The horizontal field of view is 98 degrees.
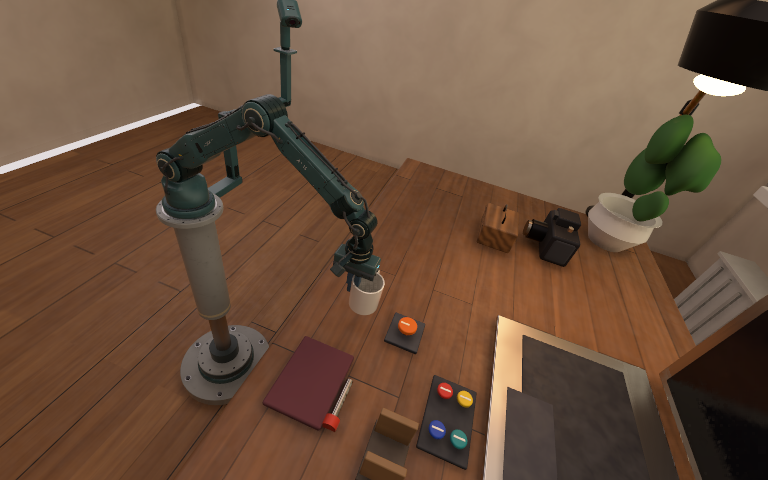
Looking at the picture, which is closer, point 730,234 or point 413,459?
point 413,459

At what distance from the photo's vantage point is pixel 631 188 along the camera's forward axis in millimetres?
1439

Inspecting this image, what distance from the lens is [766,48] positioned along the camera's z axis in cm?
85.9

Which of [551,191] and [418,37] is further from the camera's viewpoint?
[551,191]

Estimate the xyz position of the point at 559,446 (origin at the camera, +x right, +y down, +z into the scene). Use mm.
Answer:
(416, 490, 792)

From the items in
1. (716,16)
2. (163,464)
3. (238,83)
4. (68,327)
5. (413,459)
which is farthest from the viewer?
(238,83)

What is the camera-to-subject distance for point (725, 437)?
74.8cm

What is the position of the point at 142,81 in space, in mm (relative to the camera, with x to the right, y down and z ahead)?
(-2266, -1487, 3134)

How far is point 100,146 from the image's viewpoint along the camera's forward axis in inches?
109.79

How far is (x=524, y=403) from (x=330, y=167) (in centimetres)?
76.1

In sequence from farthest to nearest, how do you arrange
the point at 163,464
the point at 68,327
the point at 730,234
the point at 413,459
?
the point at 730,234 → the point at 68,327 → the point at 163,464 → the point at 413,459

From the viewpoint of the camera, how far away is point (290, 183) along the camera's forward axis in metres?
2.853

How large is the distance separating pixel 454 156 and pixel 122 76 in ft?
10.004

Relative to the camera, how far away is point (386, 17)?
266.7 centimetres

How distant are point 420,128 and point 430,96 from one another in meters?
0.293

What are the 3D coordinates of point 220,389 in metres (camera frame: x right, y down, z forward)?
(-0.710, 0.649, 1.450)

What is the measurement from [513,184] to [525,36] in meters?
1.183

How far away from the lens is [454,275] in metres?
1.232

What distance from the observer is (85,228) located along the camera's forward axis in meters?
2.077

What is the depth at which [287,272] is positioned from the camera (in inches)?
82.10

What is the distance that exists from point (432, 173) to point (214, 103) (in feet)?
9.991

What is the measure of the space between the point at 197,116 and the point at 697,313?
4.541 m

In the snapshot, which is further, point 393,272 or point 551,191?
point 551,191
